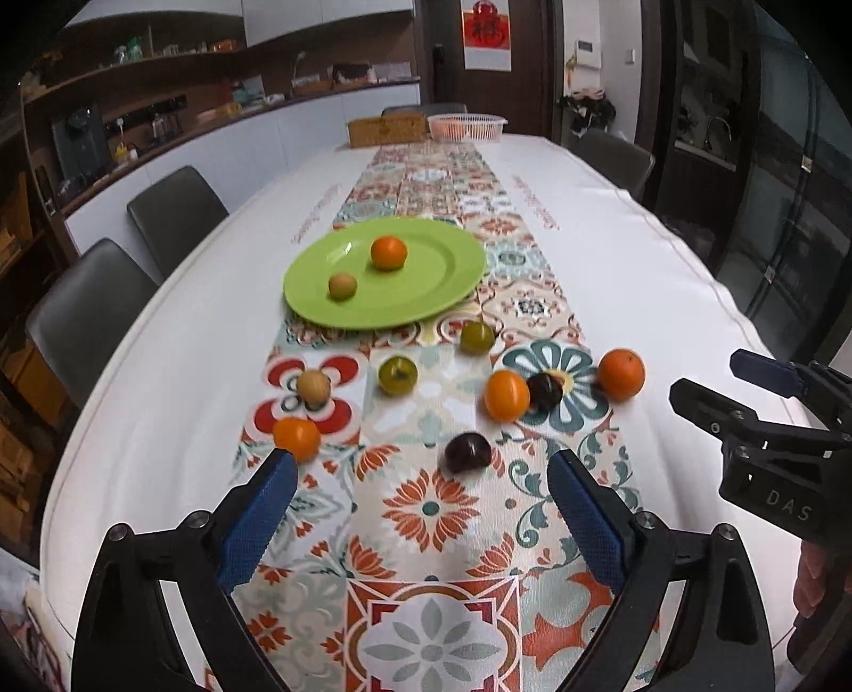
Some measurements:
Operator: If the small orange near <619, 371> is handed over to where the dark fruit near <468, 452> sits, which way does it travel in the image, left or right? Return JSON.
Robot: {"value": "left"}
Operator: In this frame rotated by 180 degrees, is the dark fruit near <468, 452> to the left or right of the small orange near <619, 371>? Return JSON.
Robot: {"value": "right"}
